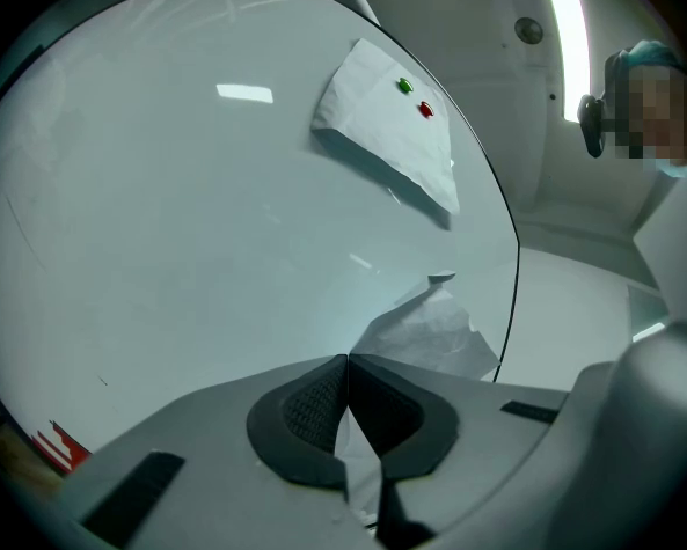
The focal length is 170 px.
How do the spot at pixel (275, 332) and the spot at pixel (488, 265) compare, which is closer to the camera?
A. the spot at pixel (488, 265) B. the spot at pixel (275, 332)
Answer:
B
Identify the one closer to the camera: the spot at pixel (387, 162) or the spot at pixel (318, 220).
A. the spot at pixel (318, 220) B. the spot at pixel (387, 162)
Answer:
A
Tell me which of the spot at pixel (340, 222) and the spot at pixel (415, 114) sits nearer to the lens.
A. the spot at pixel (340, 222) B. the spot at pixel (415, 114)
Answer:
A
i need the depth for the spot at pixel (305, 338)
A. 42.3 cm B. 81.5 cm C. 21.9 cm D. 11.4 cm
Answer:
D
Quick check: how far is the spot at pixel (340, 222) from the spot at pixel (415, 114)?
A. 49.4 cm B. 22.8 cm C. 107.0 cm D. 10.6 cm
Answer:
B
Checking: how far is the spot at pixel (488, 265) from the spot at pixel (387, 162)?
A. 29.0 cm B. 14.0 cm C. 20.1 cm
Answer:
A
